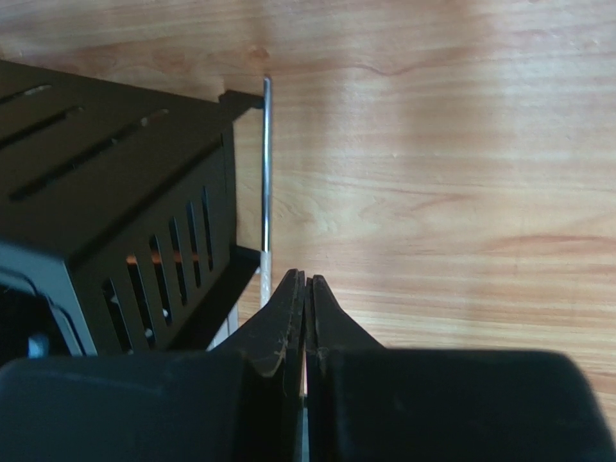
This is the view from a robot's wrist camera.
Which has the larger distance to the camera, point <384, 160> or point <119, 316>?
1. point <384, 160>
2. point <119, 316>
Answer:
1. point <384, 160>
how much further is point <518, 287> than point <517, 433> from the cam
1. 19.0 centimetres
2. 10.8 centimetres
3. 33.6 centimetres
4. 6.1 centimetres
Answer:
1. 19.0 centimetres
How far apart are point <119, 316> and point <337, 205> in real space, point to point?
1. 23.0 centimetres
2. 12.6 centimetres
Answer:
2. 12.6 centimetres
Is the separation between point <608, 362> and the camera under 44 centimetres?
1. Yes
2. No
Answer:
1. Yes
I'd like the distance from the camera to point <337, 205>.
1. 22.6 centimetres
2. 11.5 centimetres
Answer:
1. 22.6 centimetres
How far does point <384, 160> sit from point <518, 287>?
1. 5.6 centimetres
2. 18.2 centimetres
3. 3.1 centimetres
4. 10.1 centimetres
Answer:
4. 10.1 centimetres
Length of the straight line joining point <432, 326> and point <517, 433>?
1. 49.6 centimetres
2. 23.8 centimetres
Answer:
2. 23.8 centimetres
